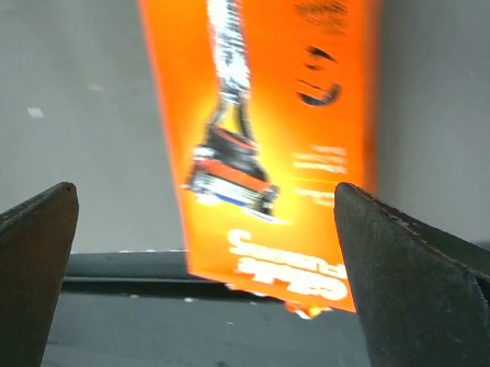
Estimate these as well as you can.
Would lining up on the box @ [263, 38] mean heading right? yes
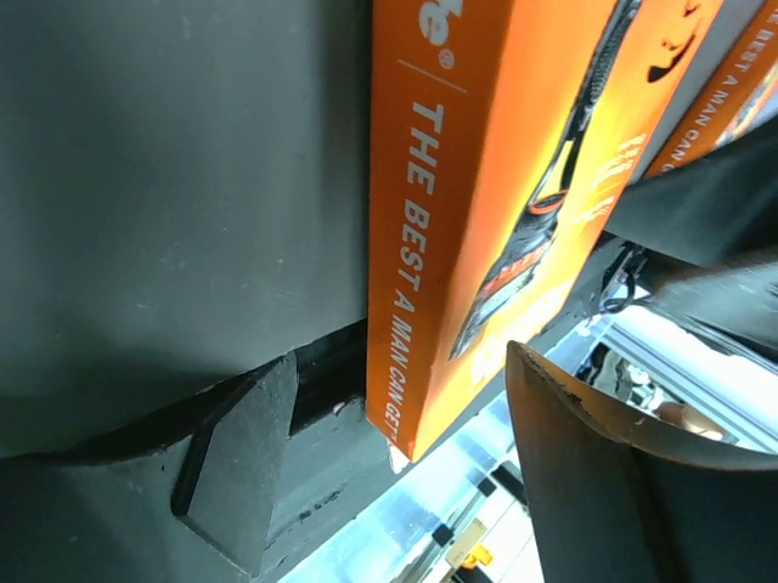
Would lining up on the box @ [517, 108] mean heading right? yes
